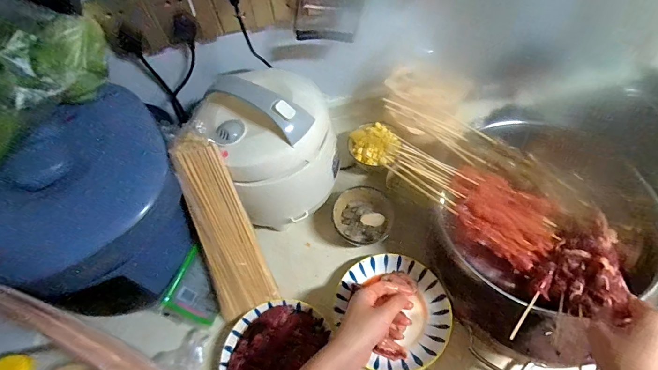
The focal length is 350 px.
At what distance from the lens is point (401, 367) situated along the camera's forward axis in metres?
0.508

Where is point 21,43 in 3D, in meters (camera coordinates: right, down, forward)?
(-0.375, -0.173, 0.426)

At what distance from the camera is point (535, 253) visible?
19.93 inches

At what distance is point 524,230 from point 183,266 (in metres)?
0.517

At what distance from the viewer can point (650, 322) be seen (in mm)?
323

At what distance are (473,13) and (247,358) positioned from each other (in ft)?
2.451

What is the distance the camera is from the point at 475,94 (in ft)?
2.454

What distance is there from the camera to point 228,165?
0.490 meters

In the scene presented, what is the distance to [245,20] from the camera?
546 millimetres

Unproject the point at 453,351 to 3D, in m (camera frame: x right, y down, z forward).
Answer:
(0.185, 0.246, 0.517)

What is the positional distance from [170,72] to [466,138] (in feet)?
1.660

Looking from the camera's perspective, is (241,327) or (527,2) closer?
(241,327)

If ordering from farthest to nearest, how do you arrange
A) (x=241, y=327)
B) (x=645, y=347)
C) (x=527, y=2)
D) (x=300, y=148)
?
(x=527, y=2) > (x=241, y=327) > (x=300, y=148) > (x=645, y=347)

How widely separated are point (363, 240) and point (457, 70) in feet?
1.388

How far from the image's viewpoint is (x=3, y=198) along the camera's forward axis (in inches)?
20.32

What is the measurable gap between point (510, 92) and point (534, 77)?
54 millimetres

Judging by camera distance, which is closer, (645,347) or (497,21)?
(645,347)

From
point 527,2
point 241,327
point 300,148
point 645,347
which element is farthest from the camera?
point 527,2

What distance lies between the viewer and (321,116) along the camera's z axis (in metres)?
0.513

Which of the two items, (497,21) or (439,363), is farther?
(497,21)

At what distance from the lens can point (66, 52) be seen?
459mm

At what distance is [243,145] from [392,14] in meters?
0.445

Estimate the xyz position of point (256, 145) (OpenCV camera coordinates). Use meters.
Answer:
(-0.104, -0.056, 0.496)
